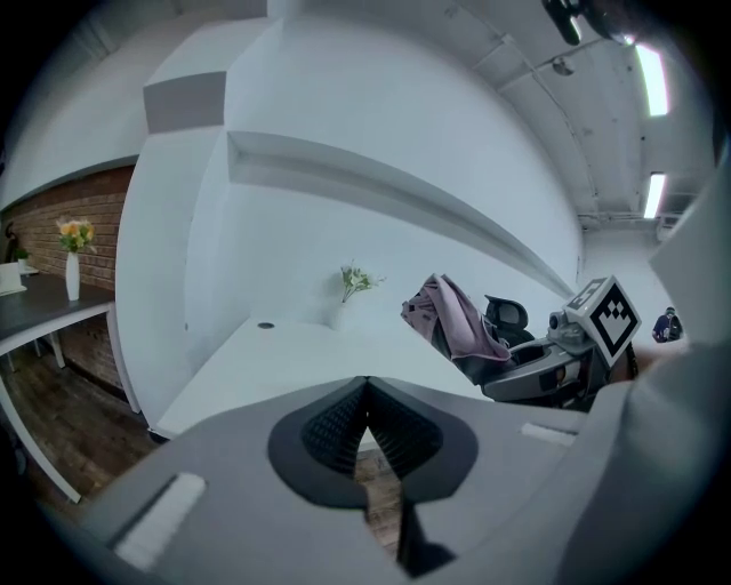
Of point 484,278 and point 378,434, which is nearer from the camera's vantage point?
point 378,434

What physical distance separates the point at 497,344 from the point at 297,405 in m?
0.174

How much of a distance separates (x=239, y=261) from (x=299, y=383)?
0.567 m

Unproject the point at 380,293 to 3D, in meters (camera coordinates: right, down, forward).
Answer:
(0.077, 0.010, 0.842)

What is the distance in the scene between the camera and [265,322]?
0.642 meters

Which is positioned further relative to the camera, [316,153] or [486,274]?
[486,274]

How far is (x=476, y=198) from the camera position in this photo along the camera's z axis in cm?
79.4

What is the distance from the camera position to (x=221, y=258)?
589 millimetres

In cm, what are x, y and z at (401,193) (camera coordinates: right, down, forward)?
(18.6, -50.0, 80.5)

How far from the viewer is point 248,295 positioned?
649 mm

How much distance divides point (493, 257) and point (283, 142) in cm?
145.6

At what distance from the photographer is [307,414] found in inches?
2.48

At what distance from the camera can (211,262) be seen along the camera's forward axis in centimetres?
55.9

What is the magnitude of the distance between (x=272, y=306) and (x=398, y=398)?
73.8cm

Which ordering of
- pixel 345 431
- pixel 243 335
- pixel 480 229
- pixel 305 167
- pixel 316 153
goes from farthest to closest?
pixel 480 229, pixel 305 167, pixel 316 153, pixel 243 335, pixel 345 431

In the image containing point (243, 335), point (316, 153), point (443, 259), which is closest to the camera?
point (243, 335)

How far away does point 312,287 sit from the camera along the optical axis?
2.406ft

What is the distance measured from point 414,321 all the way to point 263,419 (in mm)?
182

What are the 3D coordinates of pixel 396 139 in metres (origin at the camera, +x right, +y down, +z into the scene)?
(0.138, -0.657, 0.600)

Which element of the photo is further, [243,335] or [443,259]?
[443,259]

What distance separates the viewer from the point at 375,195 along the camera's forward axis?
76.4 centimetres

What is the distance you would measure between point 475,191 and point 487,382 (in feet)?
3.416

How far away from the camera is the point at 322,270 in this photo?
737 mm
